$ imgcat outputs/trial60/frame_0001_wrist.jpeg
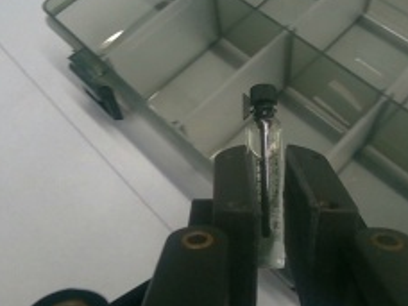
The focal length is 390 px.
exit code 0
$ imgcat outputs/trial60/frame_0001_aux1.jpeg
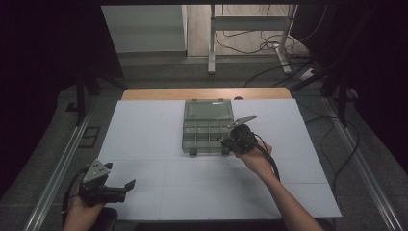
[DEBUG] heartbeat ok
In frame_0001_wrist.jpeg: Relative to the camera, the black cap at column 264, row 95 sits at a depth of 3.9 inches.
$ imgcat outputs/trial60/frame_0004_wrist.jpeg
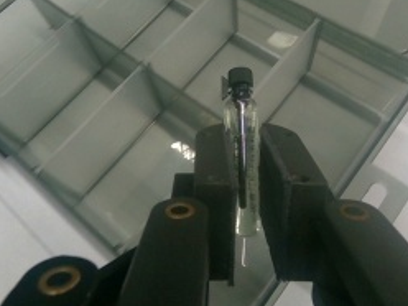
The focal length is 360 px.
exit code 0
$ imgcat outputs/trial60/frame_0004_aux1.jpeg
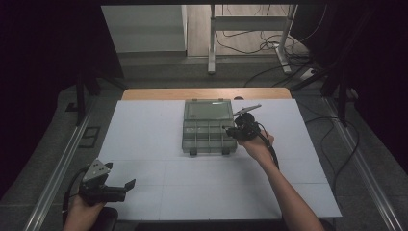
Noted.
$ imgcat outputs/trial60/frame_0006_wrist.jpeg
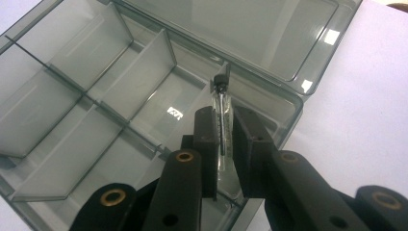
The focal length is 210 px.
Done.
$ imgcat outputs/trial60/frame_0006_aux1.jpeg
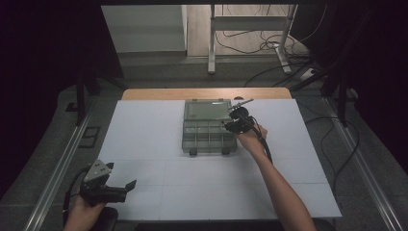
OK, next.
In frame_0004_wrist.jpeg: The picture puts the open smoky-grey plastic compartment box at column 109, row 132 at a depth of 6.5 inches.
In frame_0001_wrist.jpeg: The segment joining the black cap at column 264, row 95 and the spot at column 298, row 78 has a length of 3.5 inches.
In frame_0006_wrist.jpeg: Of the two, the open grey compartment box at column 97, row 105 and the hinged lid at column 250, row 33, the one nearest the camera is the open grey compartment box.
